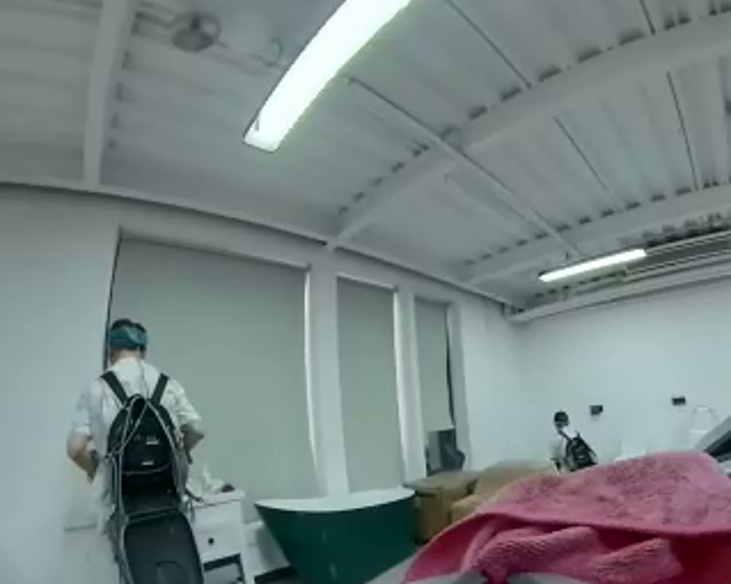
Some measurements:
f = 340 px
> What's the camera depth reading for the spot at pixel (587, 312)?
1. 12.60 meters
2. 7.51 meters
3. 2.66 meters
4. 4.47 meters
4
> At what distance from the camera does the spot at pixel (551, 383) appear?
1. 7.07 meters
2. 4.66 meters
2
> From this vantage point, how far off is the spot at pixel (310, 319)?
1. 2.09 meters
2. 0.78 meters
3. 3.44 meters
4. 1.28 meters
3
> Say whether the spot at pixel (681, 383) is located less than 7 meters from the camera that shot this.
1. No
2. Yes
2
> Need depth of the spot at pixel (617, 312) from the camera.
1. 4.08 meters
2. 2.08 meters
1
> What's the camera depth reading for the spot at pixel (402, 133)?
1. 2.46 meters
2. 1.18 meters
1
